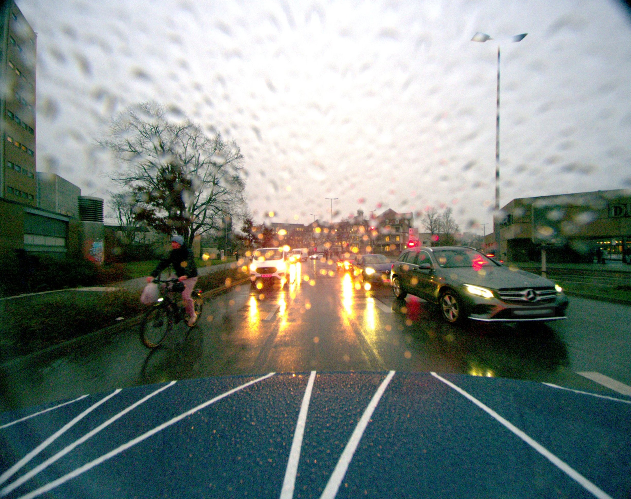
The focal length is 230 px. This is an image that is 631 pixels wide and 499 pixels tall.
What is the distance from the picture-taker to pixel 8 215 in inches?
604

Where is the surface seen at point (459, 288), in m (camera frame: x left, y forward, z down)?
(-2.79, 4.52, 0.77)

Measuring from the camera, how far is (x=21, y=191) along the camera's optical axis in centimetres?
3527

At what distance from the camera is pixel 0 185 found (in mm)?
31436

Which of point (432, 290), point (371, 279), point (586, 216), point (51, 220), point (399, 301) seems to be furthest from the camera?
point (586, 216)

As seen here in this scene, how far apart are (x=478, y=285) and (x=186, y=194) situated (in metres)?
8.55

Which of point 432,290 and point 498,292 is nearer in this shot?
point 498,292

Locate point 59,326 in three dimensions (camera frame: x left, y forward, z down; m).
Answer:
(4.83, 4.34, 1.45)

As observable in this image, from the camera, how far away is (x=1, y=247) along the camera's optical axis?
14.8m

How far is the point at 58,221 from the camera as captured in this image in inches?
816

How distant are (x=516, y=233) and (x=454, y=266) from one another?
1147 inches

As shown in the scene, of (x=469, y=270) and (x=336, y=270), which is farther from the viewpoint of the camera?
(x=336, y=270)

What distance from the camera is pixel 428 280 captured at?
5.53 metres

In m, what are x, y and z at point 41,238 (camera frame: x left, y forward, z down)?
(22.12, 18.70, -0.85)

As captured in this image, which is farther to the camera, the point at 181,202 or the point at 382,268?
the point at 382,268

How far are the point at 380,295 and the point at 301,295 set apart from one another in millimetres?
3124

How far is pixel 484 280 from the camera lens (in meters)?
4.75

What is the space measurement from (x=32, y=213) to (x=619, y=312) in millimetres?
31296

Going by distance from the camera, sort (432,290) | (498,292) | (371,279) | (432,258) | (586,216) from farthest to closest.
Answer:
(586,216) → (371,279) → (432,258) → (432,290) → (498,292)

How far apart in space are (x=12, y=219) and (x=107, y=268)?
11.1m

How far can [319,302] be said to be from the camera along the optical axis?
790cm

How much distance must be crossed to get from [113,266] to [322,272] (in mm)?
13524

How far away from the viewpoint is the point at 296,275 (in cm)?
1772
